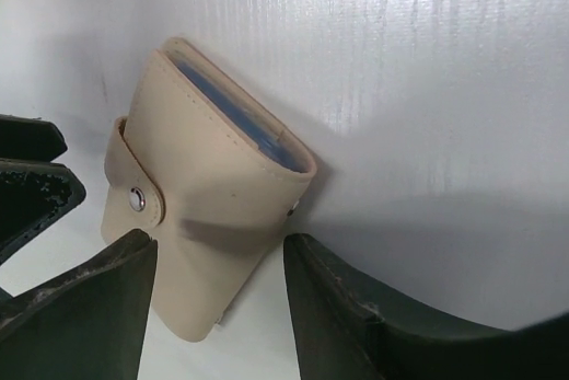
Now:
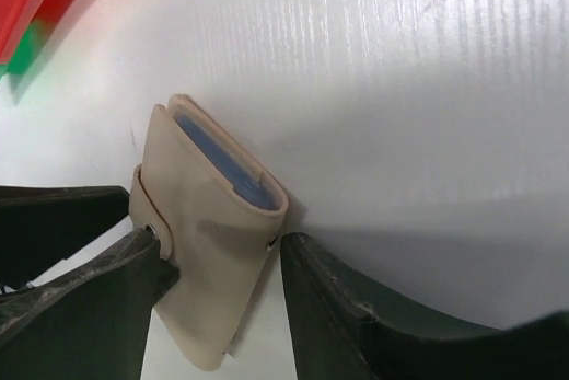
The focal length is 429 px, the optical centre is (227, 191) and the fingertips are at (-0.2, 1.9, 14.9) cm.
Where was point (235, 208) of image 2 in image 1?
[253, 167]
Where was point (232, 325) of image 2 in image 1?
[228, 295]
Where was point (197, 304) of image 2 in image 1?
[190, 274]
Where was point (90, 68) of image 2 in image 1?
[45, 1]
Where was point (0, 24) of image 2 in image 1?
out of view
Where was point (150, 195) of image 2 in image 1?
[137, 154]
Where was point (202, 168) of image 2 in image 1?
[214, 121]
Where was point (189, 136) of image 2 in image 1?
[197, 86]
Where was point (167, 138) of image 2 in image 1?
[167, 87]
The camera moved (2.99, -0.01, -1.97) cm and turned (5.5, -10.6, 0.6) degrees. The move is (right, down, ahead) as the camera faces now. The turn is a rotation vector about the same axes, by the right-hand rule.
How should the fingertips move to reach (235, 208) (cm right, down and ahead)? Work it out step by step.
In image 1: (253, 167)
Lens distortion: small
Without the rotation = (253, 167) rotated by (-5.5, 10.6, -0.6) degrees = (334, 208)
Shift in x = 334 - 235 = 99 px
Pixels from centre = 334 - 227 = 107 px
Depth = (focal length * move right - pixels from centre * move ahead) / shift = (429 * 2.99 - 107 * (-1.97)) / 99 = (1282.71 - (-210.79)) / 99 = 1493.5 / 99 = 15.1 cm
Right of the camera = (x - centre x) * depth / focal length = (235 - 227) * 15.1 / 429 = 0.3 cm
Down from the camera = (y - centre y) * depth / focal length = (208 - 191) * 15.1 / 429 = 0.6 cm
From the fingertips = (right, down, depth) - fingertips = (0.3, 0.6, 15.1) - (-0.2, 1.9, 14.9) = (0.5, -1.3, 0.2) cm
Between the fingers? maybe
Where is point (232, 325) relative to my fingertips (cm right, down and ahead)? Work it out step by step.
In image 1: (228, 295)
Lens distortion: small
Without the rotation = (228, 295) rotated by (-5.5, 10.6, -0.6) degrees = (311, 342)
Shift in x = 311 - 232 = 79 px
Pixels from centre = 311 - 227 = 84 px
Depth = (focal length * move right - pixels from centre * move ahead) / shift = (429 * 2.99 - 84 * (-1.97)) / 79 = (1282.71 - (-165.48)) / 79 = 1448.19 / 79 = 18.3 cm
Right of the camera = (x - centre x) * depth / focal length = (232 - 227) * 18.3 / 429 = 0.2 cm
Down from the camera = (y - centre y) * depth / focal length = (325 - 191) * 18.3 / 429 = 5.7 cm
From the fingertips = (right, down, depth) - fingertips = (0.2, 5.7, 18.3) - (-0.2, 1.9, 14.9) = (0.4, 3.8, 3.4) cm
Between the fingers? no
